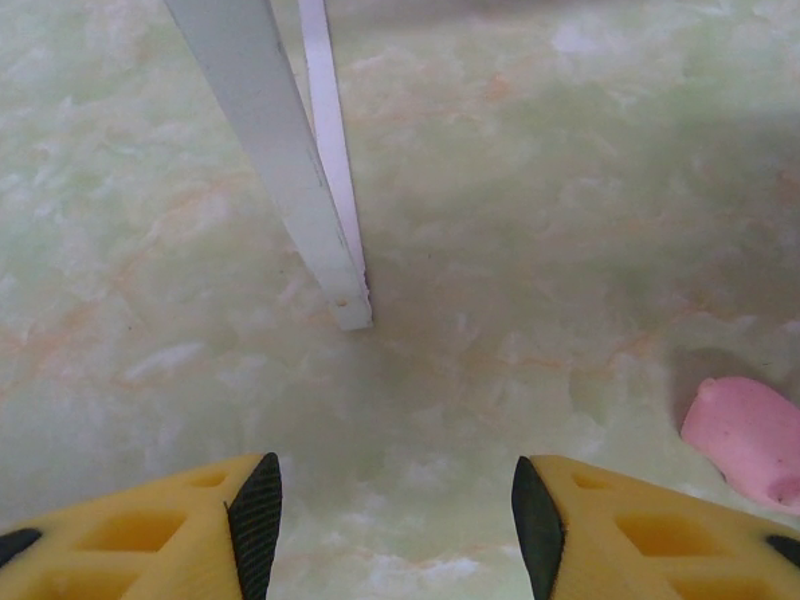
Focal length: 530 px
### If the image were rotated by four quarter turns, would the loose pig at (755, 442) sit on the right or left?
right

### To get the white shelf leg at (291, 176) sliding toward the loose pig at (755, 442), which side of it do I hit, right or left, camera view?
left

